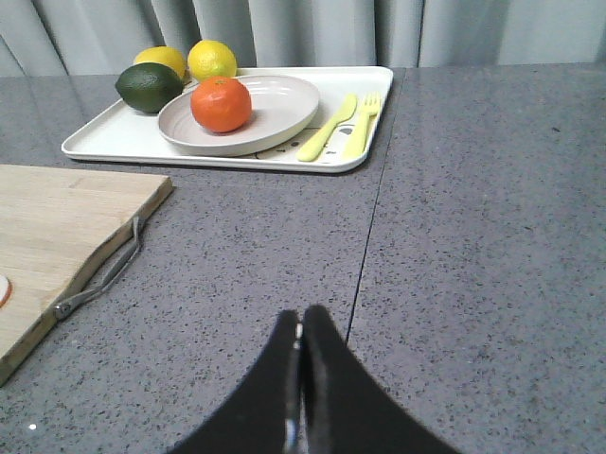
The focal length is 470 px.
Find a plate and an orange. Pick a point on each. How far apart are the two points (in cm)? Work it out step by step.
Plate: at (285, 99), depth ≈ 61.9 cm
Orange: at (222, 104), depth ≈ 53.5 cm
Gap across the image ≈ 7.5 cm
Depth gap = 61.9 - 53.5 = 8.4 cm
Straight-line distance = √(gap across the image² + depth gap²) = √(7.5² + 8.4²) = 11.3 cm
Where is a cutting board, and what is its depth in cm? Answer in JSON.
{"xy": [66, 218], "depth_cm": 44.1}
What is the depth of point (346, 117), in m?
0.564
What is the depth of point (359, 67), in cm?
66.5
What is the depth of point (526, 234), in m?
0.372
